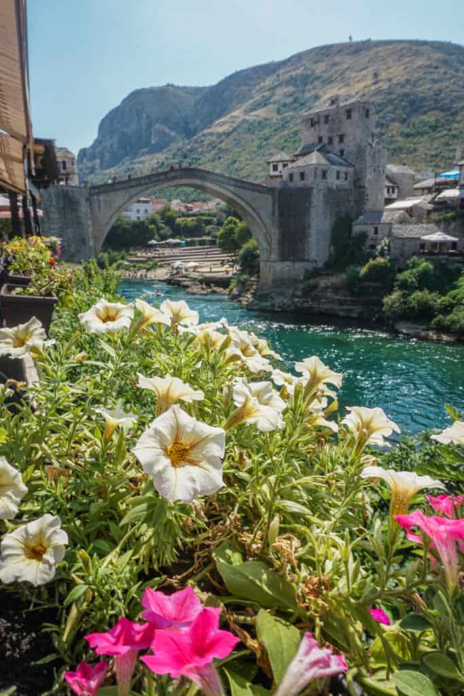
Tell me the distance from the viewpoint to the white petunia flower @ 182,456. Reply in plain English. Seen from the camera, the white petunia flower @ 182,456 lies at a depth of 43.2 centimetres.
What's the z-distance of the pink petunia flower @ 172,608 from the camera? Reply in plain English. The pink petunia flower @ 172,608 has a depth from the camera of 41.8 centimetres.
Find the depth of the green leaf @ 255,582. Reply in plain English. The camera sees the green leaf @ 255,582 at a depth of 43.7 centimetres.
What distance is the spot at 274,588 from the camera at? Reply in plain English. The spot at 274,588 appears at a camera distance of 43.9 centimetres.
